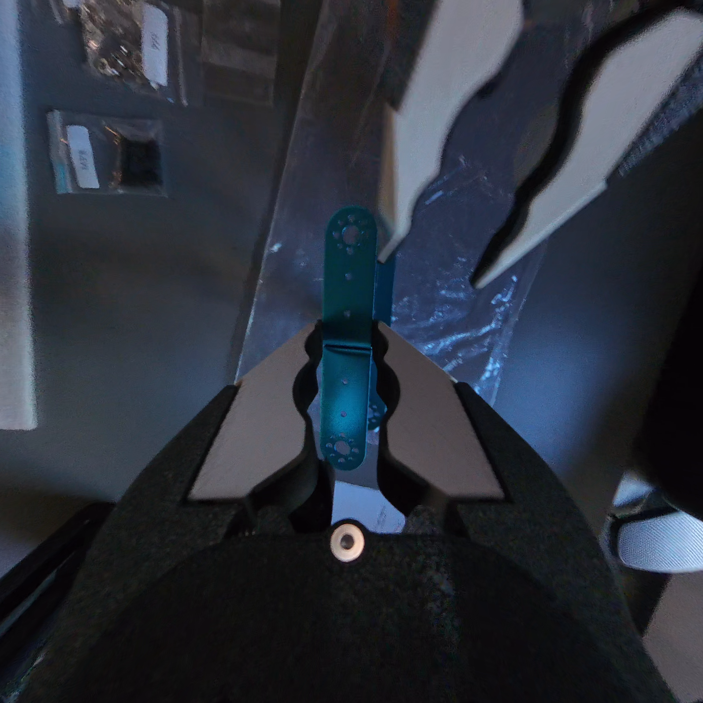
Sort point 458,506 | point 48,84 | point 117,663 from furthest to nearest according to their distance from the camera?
1. point 48,84
2. point 458,506
3. point 117,663

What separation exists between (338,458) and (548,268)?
18.9 cm

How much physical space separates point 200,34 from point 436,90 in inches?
6.14

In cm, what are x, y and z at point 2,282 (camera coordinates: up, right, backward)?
(4.0, -20.3, -17.2)

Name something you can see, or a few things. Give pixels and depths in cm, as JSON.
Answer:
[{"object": "teal metal bracket", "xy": [349, 289], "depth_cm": 13.7}]

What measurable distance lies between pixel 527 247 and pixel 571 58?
0.150 meters

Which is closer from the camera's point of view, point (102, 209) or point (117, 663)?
point (117, 663)

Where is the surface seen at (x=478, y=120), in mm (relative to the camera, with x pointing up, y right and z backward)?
(143, 78, -182)

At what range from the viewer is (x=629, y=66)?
0.087m

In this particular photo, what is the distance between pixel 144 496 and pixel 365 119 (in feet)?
0.692

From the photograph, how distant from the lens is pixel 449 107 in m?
0.098

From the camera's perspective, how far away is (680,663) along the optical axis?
1.116 m

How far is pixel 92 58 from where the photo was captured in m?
0.158

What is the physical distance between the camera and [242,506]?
0.061 m

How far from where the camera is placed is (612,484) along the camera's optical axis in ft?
0.786

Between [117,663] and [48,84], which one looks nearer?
[117,663]

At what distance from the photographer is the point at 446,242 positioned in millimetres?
194

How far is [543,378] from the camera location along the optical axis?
21.8 cm
